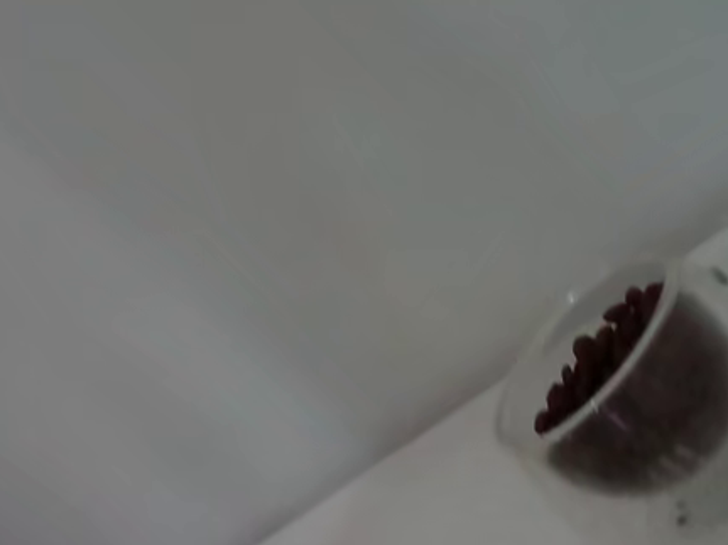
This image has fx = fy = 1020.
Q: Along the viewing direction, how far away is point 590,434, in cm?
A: Approx. 29.9 cm.
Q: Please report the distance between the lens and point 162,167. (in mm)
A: Approx. 622 mm.
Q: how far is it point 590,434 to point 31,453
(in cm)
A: Approx. 64.6 cm.
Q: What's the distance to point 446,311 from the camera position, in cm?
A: Approx. 61.5 cm.
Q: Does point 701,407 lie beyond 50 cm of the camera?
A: No.
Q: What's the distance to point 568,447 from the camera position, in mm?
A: Approx. 305 mm.
